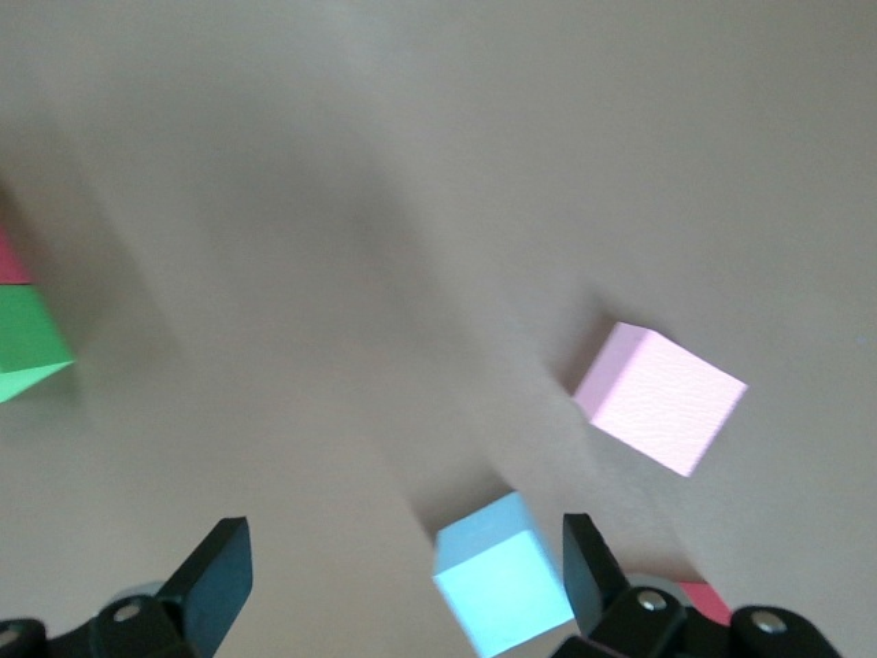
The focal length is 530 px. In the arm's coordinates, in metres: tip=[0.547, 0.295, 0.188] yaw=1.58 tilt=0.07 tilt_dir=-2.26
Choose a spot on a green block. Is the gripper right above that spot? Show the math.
Green block: at (34, 352)
Spot straight below the gripper: (439, 401)
Gap right in the picture: about -0.257 m
Gap up in the picture: about 0.036 m
Picture right, in the arm's axes = (cos(yaw), sin(yaw)) = (cos(1.58), sin(1.58)) = (-0.009, 1.000)
Picture up, in the arm's axes = (-sin(yaw), cos(yaw)) = (-1.000, -0.009)
Move = gap right * picture right + gap up * picture up = -0.257 * (-0.009, 1.000) + 0.036 * (-1.000, -0.009) = (-0.034, -0.257) m
New position = tip + move = (0.547, 0.295) + (-0.034, -0.257) = (0.513, 0.038) m
Length of the move = sqrt((-0.034)^2 + (-0.257)^2) = 0.259 m
Lined up (within 0.02 m)? 0.259 >= 0.02, so no
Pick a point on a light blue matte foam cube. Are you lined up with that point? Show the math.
Light blue matte foam cube: at (498, 579)
Spot straight below the gripper: (439, 401)
Gap right in the picture: about 0.036 m
Gap up in the picture: about -0.092 m
Picture right, in the arm's axes = (cos(yaw), sin(yaw)) = (cos(1.58), sin(1.58)) = (-0.009, 1.000)
Picture up, in the arm's axes = (-sin(yaw), cos(yaw)) = (-1.000, -0.009)
Move = gap right * picture right + gap up * picture up = 0.036 * (-0.009, 1.000) + (-0.092) * (-1.000, -0.009) = (0.092, 0.037) m
New position = tip + move = (0.547, 0.295) + (0.092, 0.037) = (0.639, 0.332) m
Length of the move = sqrt(0.092^2 + 0.037^2) = 0.099 m
Lined up (within 0.02 m)? 0.099 >= 0.02, so no
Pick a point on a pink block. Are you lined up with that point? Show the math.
Pink block: at (647, 391)
Spot straight below the gripper: (439, 401)
Gap right in the picture: about 0.117 m
Gap up in the picture: about 0.017 m
Picture right, in the arm's axes = (cos(yaw), sin(yaw)) = (cos(1.58), sin(1.58)) = (-0.009, 1.000)
Picture up, in the arm's axes = (-sin(yaw), cos(yaw)) = (-1.000, -0.009)
Move = gap right * picture right + gap up * picture up = 0.117 * (-0.009, 1.000) + 0.017 * (-1.000, -0.009) = (-0.018, 0.117) m
New position = tip + move = (0.547, 0.295) + (-0.018, 0.117) = (0.529, 0.412) m
Length of the move = sqrt((-0.018)^2 + 0.117^2) = 0.118 m
Lined up (within 0.02 m)? 0.118 >= 0.02, so no
